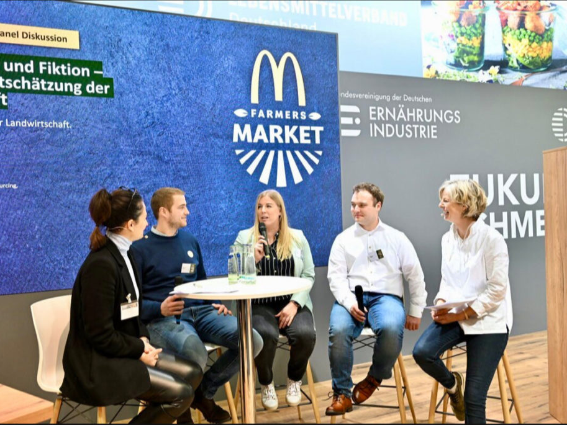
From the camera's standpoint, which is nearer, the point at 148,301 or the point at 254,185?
the point at 148,301

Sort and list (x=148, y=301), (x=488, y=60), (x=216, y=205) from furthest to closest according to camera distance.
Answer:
(x=488, y=60) > (x=216, y=205) > (x=148, y=301)

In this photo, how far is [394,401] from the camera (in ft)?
13.0

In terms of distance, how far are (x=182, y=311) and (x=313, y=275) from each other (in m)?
0.85

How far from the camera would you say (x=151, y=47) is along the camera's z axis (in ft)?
12.4

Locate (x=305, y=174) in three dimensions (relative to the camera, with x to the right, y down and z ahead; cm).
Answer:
(15, -26, 428)

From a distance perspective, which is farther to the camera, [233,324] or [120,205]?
[233,324]

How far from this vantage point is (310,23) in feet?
21.6

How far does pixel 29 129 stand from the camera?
3.40 metres

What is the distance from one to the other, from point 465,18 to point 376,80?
347 centimetres

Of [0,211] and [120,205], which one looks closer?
[120,205]

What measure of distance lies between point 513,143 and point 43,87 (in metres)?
4.20

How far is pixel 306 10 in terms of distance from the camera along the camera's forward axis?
6597 mm

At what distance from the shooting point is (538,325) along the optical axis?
5876 mm

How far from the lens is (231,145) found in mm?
4039

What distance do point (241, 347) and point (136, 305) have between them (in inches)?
24.5

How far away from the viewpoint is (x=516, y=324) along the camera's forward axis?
5729 mm

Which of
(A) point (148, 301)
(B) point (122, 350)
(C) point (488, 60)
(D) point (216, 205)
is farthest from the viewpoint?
(C) point (488, 60)

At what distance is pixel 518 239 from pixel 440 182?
1.02m

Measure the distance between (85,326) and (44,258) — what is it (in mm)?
1140

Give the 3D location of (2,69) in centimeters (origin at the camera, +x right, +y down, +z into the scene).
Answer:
(-152, -78, 333)

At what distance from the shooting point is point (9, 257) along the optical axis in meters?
3.34

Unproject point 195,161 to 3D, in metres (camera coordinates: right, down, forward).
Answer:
(-0.56, -0.33, 3.91)
